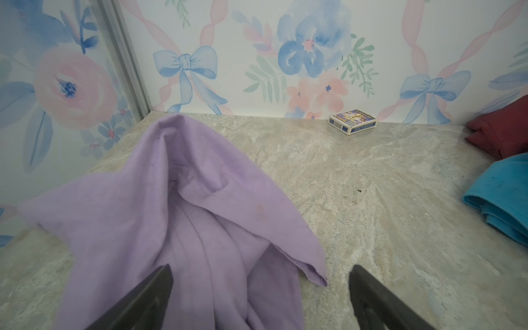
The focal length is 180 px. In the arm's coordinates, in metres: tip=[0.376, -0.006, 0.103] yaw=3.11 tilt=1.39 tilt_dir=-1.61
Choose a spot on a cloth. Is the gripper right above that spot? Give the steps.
Cloth: pixel (252, 249)
Where the gripper would land: (256, 326)
Offset right in the image ~ -0.003 m
Offset up in the image ~ 0.044 m
Image right, in the arm's axes = (cos(yaw), sin(yaw)) = (cos(3.11), sin(3.11)) = (-1.000, 0.032)
Image up, in the arm's axes = (-sin(yaw), cos(yaw)) = (-0.032, -1.000)
Move = offset right * image right + offset up * image up = -0.003 * (-1.000, 0.032) + 0.044 * (-0.032, -1.000) = (0.002, -0.044) m
Goal = tip + move = (0.376, -0.006) + (0.002, -0.044) = (0.378, -0.050) m
Distance to move = sqrt(0.002**2 + (-0.044)**2) = 0.044 m
Lined up (within 0.02 m)? 0.044 >= 0.02, so no
